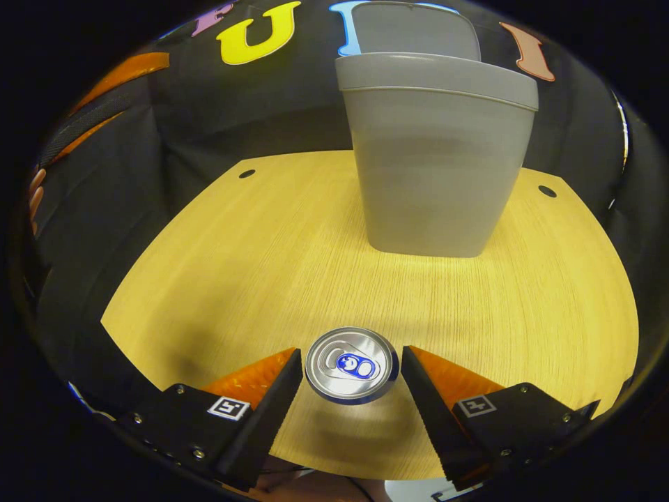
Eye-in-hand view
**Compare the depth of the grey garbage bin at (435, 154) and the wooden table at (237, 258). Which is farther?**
the wooden table

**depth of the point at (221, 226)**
about 42.5 centimetres

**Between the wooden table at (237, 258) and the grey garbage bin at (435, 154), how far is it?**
about 33.2 centimetres

